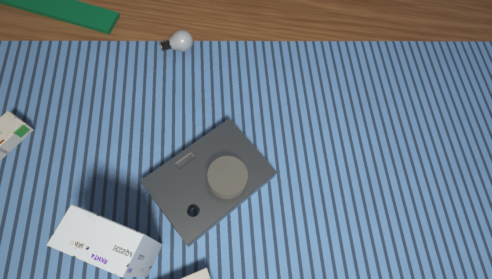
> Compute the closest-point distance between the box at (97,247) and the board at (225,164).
2 centimetres
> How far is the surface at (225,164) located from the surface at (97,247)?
13 centimetres
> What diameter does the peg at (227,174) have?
4 centimetres
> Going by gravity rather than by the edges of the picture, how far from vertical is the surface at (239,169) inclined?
90 deg
